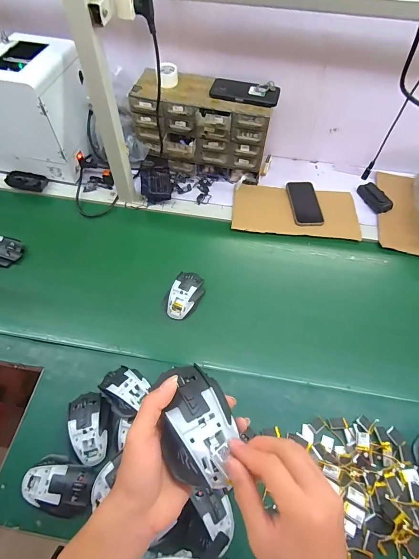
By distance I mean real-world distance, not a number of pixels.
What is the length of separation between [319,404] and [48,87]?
896 millimetres

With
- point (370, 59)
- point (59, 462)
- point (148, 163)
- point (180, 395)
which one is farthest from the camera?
point (148, 163)

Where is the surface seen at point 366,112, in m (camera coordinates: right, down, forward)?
(0.419, -0.444, 0.837)

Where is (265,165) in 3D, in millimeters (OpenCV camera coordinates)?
(172, -351, 963)

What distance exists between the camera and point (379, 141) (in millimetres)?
872

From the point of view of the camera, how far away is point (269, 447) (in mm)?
271

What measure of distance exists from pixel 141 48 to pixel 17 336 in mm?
760

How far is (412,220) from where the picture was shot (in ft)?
2.776

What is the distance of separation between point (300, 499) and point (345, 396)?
435mm

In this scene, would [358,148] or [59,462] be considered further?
[358,148]

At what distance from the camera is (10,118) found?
0.767 m

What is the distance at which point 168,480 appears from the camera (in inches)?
11.31

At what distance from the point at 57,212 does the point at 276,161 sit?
663 millimetres

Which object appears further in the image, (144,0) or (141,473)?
(144,0)

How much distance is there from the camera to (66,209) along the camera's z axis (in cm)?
85.9

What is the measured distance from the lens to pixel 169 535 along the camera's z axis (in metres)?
0.476

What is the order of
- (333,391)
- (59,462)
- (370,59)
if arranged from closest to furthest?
(59,462), (333,391), (370,59)

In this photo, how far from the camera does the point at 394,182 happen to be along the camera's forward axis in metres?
0.927

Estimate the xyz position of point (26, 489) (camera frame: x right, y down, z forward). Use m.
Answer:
(-0.300, 0.344, 0.514)

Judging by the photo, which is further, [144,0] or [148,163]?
[148,163]

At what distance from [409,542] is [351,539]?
3.63 inches

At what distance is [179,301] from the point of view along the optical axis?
0.693m

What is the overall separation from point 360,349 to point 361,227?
0.330 meters
